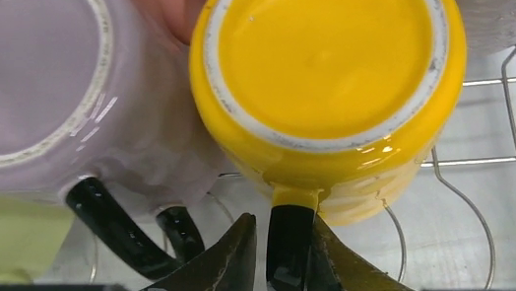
To keep away from the yellow mug located at (328, 49), should the gripper head left or head right?
1) right
2) left
-> 2) left
The lilac mug located at (83, 120) is fixed in place; which horizontal direction should the yellow mug located at (328, 49) be shifted to reach it?
1) right
2) left
-> 2) left
